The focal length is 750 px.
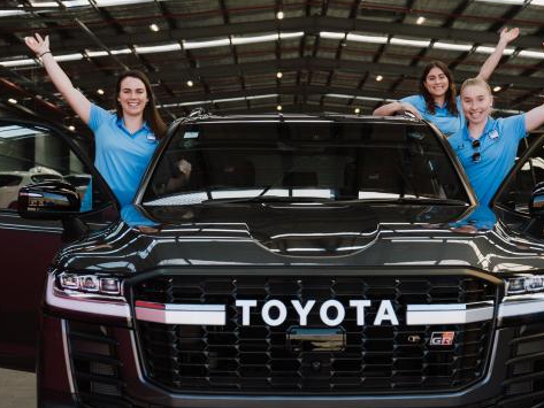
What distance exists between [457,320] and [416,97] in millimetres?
2580

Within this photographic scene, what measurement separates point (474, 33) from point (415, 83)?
7834mm

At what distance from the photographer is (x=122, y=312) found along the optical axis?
2.08 meters

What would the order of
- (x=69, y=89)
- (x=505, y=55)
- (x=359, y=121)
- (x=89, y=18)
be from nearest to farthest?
(x=359, y=121) < (x=69, y=89) < (x=89, y=18) < (x=505, y=55)

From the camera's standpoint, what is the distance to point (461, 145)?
387 cm

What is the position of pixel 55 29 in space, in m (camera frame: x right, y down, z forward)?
(-5.06, -4.10, 17.92)

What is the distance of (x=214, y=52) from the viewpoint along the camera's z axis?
22298mm

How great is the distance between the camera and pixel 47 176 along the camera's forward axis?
1166 centimetres

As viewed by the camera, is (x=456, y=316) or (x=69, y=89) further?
(x=69, y=89)

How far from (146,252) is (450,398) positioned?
0.93 meters

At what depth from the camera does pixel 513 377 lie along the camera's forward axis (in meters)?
2.06

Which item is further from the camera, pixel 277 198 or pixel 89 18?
pixel 89 18

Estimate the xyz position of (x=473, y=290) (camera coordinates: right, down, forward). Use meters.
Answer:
(0.56, 0.24, 2.06)

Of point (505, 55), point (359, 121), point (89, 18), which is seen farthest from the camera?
point (505, 55)

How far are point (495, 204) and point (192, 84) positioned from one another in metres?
22.9

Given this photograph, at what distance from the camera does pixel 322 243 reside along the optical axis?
7.01 ft

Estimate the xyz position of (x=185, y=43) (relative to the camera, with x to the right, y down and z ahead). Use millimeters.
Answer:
(-2296, -4295, 20231)

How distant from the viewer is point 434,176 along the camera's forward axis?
3.07 m

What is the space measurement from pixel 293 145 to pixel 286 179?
0.83 feet

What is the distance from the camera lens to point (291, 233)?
222 centimetres

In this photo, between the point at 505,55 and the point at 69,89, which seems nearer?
the point at 69,89

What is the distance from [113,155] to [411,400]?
2.32 meters

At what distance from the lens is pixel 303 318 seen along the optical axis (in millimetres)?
2002
